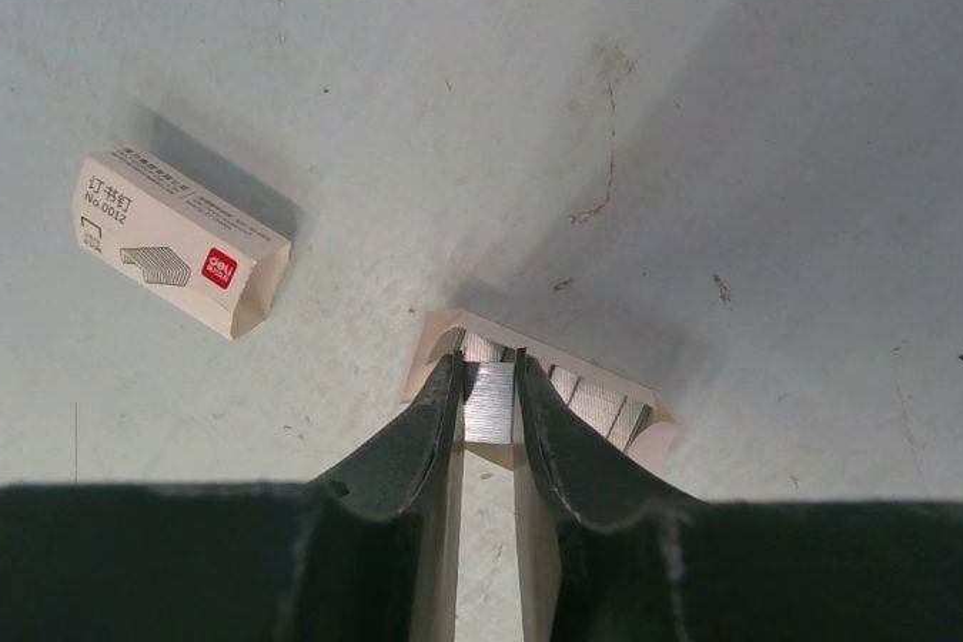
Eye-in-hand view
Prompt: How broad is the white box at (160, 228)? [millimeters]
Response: 31 millimeters

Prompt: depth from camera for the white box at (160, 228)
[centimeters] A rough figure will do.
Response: 16 centimeters

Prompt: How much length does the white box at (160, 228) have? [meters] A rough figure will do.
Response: 0.06 meters

